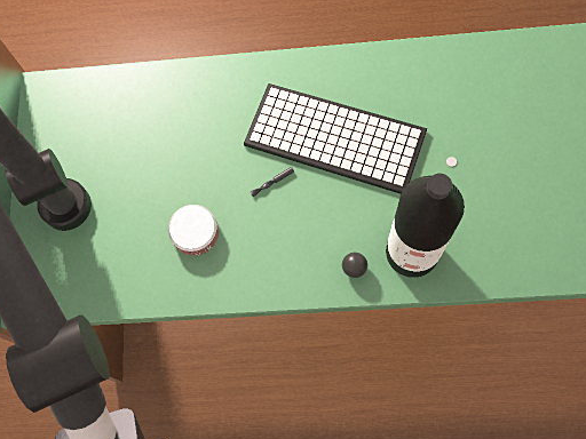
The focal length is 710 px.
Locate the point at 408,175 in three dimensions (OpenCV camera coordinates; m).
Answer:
(0.198, -0.076, 1.243)

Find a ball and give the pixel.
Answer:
[354,264]

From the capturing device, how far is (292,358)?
1.946m

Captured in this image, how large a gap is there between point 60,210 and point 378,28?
139.1 centimetres

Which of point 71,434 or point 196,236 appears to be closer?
point 71,434

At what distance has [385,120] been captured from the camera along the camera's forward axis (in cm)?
127.5

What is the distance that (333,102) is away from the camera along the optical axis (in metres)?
1.295

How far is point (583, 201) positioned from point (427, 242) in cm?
37.4

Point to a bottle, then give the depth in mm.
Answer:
(424, 224), 969 mm

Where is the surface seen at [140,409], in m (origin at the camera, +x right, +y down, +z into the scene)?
(-0.416, 0.520, 1.917)

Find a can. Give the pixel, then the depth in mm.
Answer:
(193, 230), 1205 mm

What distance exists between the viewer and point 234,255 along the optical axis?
1224 mm

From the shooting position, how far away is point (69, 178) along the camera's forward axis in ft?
4.100

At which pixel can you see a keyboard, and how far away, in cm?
(335, 137), 126.9 cm

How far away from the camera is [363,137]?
1.266 metres

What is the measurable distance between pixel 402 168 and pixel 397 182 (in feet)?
0.089

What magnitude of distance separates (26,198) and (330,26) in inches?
55.87

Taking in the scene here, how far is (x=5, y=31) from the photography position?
7.666 ft

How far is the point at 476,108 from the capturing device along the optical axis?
4.245ft
